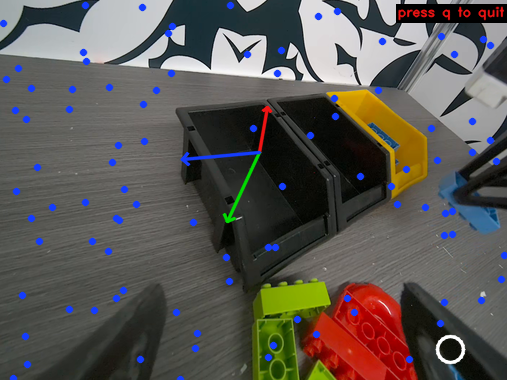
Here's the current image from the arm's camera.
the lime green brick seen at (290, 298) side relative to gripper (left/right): Right
